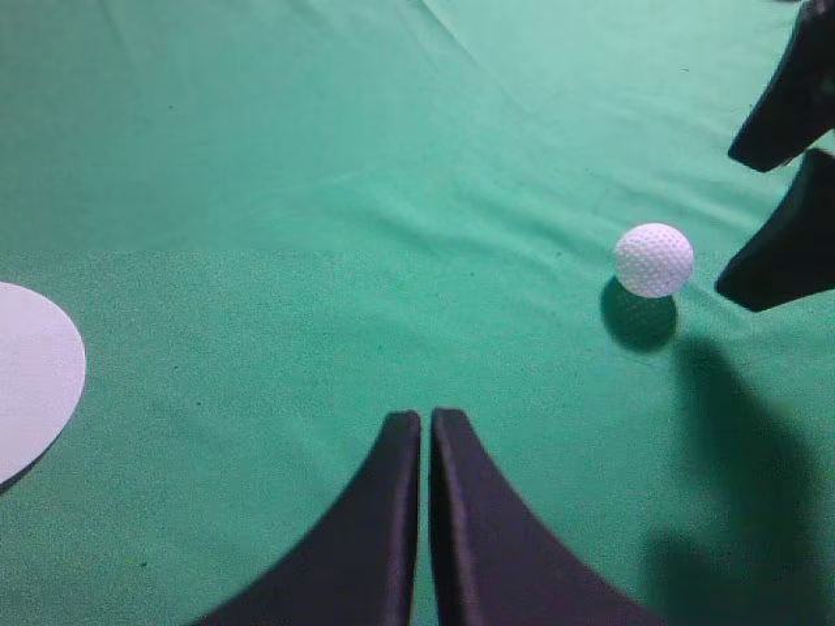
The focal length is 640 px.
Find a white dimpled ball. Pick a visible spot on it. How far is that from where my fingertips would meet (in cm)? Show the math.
Where the fingertips would meet: pixel (429, 460), depth ≈ 12.0 cm
White dimpled ball: pixel (654, 254), depth ≈ 32.0 cm
Ahead = object depth - fingertip depth = 32.0 - 12.0 = 20.0 cm
Right of the fingertips ≈ 11.5 cm
Down from the fingertips ≈ -5.0 cm
Distance = √(ahead² + right² + down²) = √(20.0² + 11.5² + (-5.0)²) = 23.6 cm
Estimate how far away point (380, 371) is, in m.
0.316
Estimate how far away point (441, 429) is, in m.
0.107
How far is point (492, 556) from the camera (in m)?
0.073
